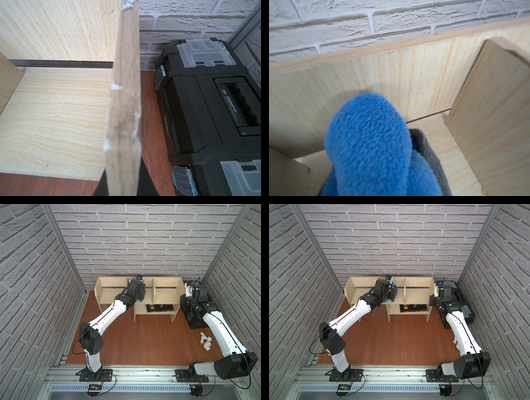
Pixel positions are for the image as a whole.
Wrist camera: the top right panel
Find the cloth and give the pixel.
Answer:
(368,148)

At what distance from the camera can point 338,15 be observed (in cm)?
27.0

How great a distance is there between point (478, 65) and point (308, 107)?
0.433 feet

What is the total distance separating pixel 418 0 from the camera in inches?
11.75

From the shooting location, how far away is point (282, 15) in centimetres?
24.1

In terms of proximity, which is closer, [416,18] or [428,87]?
[428,87]

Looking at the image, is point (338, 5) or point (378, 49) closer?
point (378, 49)

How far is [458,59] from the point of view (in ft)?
0.320

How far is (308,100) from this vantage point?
3.16 inches

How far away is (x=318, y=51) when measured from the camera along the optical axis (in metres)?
0.306

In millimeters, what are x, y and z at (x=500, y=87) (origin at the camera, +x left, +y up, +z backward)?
(-73, 7, -91)

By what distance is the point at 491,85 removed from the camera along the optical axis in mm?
97

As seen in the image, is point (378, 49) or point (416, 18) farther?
point (416, 18)

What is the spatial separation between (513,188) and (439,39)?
124 mm

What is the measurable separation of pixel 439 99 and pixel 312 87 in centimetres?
10.9

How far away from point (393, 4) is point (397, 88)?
268 millimetres

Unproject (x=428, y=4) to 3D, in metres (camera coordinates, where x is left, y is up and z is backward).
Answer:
(-0.069, 0.212, -0.310)

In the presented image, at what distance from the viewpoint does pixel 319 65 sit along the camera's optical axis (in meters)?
0.068
